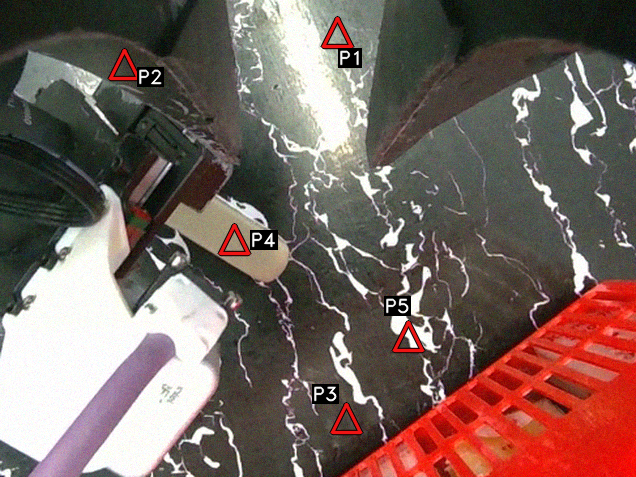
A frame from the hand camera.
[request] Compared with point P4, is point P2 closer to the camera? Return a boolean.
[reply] true
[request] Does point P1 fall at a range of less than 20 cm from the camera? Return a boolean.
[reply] false
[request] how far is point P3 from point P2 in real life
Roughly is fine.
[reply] About 32 cm, straight-line.
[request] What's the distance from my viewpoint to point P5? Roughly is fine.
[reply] About 35 cm from the camera.
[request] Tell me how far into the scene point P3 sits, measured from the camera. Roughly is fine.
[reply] The depth is 35 cm.
